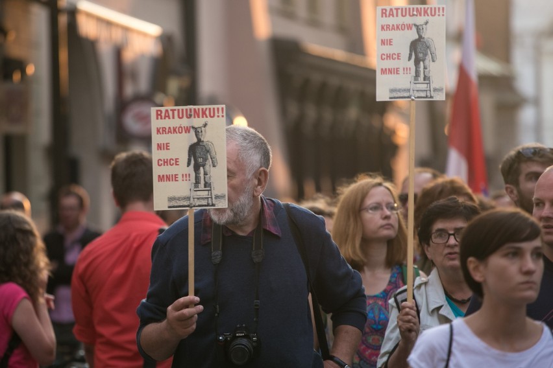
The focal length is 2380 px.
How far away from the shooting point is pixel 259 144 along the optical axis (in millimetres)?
10211

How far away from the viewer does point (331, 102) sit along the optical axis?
199 ft

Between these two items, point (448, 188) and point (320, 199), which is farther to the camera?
point (320, 199)

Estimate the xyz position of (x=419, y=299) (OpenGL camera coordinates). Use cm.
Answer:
(67, -54, -1111)

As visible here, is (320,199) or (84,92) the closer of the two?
(320,199)

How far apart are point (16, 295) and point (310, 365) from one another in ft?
8.00

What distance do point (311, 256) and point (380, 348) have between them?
2396 mm

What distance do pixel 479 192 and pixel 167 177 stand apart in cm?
1076

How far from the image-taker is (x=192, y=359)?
9.94 metres

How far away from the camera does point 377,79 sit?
10.8 m

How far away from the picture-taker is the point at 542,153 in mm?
13164

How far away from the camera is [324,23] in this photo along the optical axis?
62000 millimetres

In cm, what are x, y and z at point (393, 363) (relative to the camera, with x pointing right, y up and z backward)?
(52, -79, -1047)

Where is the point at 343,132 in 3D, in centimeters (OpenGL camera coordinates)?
(174, 135, -6212)

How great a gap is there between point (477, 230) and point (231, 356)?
1681mm

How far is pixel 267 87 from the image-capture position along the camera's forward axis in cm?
5291

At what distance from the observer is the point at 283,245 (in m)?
10.1

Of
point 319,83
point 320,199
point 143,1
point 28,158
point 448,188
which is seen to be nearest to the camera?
point 448,188

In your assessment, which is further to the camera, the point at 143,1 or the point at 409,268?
the point at 143,1

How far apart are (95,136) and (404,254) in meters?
23.6

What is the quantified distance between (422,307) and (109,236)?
2.48 m

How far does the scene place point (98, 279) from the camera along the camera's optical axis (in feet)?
41.2

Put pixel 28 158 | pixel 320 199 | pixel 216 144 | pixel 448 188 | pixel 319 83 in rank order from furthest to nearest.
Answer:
pixel 319 83 → pixel 28 158 → pixel 320 199 → pixel 448 188 → pixel 216 144
